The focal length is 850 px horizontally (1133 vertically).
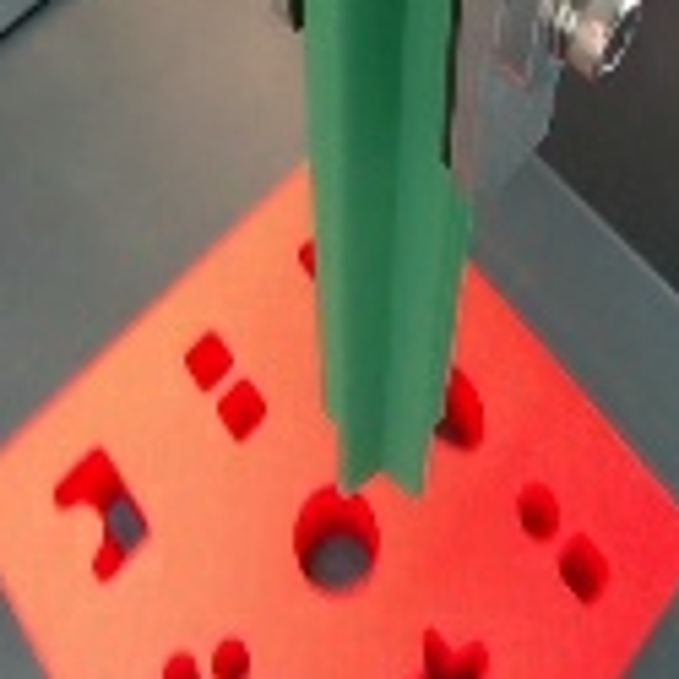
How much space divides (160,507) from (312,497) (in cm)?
6.5

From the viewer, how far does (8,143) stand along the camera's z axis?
0.502 m

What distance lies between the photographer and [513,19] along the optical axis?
0.342 feet

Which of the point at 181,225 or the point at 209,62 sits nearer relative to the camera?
the point at 181,225

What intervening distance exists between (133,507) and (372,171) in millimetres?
296

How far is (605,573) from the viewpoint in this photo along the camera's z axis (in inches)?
14.34

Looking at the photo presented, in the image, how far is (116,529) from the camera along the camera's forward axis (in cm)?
41.7

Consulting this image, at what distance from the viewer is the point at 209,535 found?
368 mm

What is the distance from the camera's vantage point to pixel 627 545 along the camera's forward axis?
364 mm

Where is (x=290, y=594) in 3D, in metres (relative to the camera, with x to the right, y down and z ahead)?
(-0.020, 0.078, 0.359)

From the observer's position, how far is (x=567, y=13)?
102 mm

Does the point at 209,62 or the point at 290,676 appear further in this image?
the point at 209,62

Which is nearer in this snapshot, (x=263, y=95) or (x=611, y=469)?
(x=611, y=469)

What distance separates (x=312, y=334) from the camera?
0.400 meters

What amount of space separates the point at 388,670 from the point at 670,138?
24.4 cm

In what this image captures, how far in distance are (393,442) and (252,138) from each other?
0.312 meters

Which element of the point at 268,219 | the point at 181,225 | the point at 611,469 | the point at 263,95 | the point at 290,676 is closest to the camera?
the point at 290,676

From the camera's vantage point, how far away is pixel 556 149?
0.481m

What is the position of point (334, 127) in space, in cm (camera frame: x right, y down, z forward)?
(-0.1, -2.7, 14.3)

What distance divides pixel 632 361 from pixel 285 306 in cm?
18.8

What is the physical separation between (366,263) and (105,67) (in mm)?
400

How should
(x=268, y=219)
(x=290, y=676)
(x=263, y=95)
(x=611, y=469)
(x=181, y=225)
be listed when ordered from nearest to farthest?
(x=290, y=676), (x=611, y=469), (x=268, y=219), (x=181, y=225), (x=263, y=95)

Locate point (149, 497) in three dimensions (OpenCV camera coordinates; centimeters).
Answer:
(-8.2, 5.0, 37.4)
